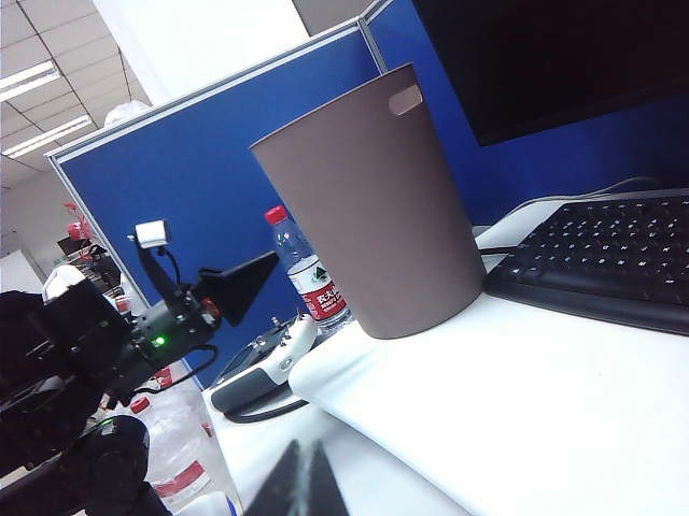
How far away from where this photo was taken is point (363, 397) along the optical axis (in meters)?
0.444

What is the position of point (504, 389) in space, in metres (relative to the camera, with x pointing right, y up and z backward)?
(0.115, -0.100, -0.367)

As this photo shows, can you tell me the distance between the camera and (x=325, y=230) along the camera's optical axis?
48.9 centimetres

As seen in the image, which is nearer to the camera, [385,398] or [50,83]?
[385,398]

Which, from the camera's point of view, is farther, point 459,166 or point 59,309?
point 459,166

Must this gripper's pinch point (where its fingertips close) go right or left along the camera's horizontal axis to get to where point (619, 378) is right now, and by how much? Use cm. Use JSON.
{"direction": "right", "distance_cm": 18.5}

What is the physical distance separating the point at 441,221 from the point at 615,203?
17.1 centimetres

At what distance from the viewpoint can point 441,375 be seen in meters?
0.420

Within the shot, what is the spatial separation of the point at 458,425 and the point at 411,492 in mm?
66

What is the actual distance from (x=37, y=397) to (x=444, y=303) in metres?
0.383

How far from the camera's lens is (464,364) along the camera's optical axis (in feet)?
1.371

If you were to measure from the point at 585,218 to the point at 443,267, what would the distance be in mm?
149

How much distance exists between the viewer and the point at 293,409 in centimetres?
58.7

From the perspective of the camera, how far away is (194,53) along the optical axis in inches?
72.62

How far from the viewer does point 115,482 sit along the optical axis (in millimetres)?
452

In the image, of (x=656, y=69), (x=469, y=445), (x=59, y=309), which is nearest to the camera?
(x=469, y=445)

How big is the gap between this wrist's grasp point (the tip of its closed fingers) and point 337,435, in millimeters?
416

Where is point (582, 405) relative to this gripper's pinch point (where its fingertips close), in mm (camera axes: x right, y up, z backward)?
(158, -59, -220)

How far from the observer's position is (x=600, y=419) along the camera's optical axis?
0.300 metres

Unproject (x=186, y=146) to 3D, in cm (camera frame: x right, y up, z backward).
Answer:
(-26.9, 18.0, -80.5)

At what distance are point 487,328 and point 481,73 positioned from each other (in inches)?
10.29

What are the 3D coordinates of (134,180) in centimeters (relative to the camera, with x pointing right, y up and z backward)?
(-34.1, 12.0, -77.5)

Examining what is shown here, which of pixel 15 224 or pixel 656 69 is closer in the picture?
pixel 656 69

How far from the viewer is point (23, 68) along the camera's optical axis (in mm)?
4565

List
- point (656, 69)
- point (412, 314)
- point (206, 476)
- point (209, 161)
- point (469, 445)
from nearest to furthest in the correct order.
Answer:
point (469, 445) → point (656, 69) → point (412, 314) → point (209, 161) → point (206, 476)

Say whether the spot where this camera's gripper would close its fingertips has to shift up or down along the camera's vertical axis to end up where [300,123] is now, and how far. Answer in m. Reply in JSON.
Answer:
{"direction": "up", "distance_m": 0.156}

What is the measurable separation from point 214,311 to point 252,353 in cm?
22.9
